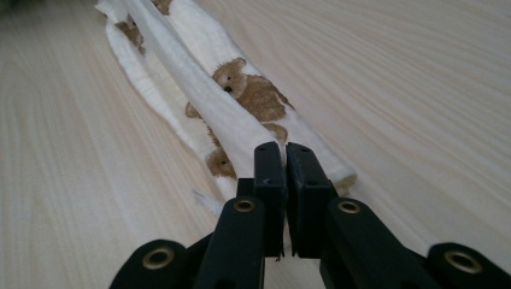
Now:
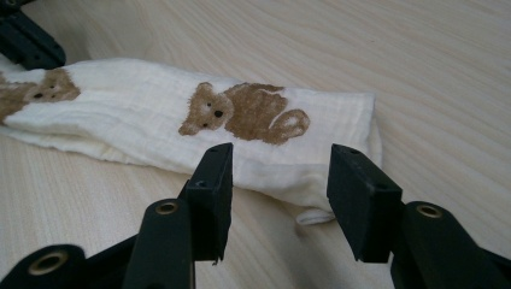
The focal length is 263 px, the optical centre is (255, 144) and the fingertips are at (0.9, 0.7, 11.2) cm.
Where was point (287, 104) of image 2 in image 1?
[321, 28]
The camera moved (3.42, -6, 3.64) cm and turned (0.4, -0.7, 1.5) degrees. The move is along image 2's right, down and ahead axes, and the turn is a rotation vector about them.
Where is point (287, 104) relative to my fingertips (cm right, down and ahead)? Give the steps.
In image 1: (321, 28)
Lens distortion: small
With the camera's turn undone = (321, 28) rotated by (-0.4, 0.7, -1.5) degrees = (321, 28)
Disparity in y = 28 - 104 = -76 px
Pixels from centre = 28 - 144 = -116 px
Depth = (focal length * move down - pixels from centre * move ahead) / disparity = (263 * (-6) - (-116) * 3.64) / (-76) = (-1578 - (-422.24)) / (-76) = -1155.76 / (-76) = 15.2 cm
Right of the camera = (x - centre x) * depth / focal length = (287 - 255) * 15.2 / 263 = 1.8 cm
Down from the camera = (y - centre y) * depth / focal length = (104 - 144) * 15.2 / 263 = -2.3 cm
Offset = (right, down, depth) - fingertips = (1.8, -2.3, 15.2) - (0.9, 0.7, 11.2) = (0.9, -3.0, 4.0) cm
If I closed now, would that point be between the fingertips? no
